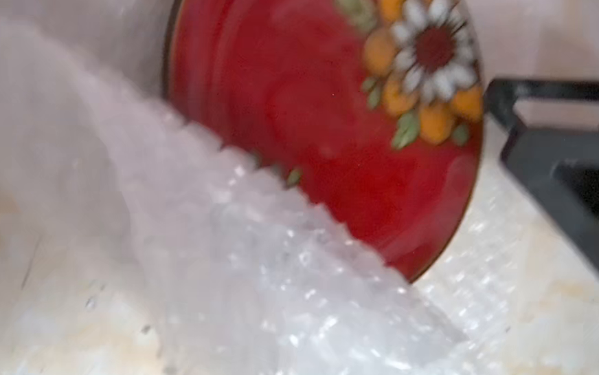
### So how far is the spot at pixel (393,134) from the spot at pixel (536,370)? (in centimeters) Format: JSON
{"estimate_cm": 18.4}

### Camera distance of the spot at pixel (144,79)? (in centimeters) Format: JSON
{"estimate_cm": 16.6}

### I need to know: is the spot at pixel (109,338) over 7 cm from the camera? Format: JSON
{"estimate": true}

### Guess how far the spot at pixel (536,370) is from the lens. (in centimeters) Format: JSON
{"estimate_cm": 30.3}

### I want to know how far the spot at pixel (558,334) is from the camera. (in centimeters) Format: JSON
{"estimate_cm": 31.5}

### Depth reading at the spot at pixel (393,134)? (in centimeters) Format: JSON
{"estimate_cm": 22.1}

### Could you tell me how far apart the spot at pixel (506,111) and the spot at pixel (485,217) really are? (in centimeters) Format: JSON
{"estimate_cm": 5.8}

